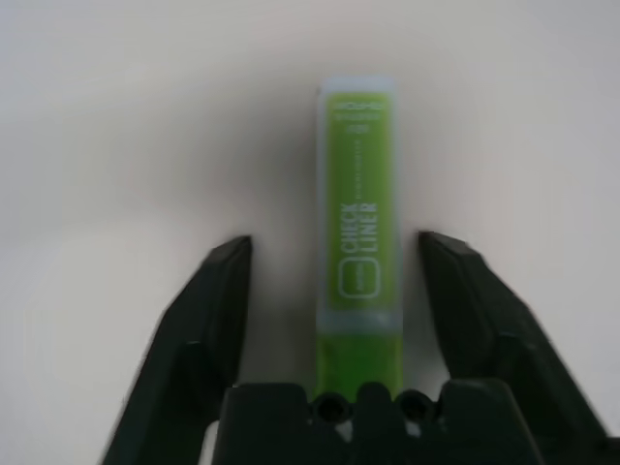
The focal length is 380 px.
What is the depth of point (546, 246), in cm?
11.9
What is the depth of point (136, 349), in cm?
11.8
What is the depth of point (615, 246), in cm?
11.9
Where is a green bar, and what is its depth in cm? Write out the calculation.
Position in the image: (359, 212)
Endpoints: (321, 239), (398, 240)
Size in the image = √((398 − 321)² + (240 − 239)²) = 77 px
Physical size ≈ 2.1 cm
Depth = focal length × physical size / size in the image = 380 × 2.1 / 77 = 10.4 cm
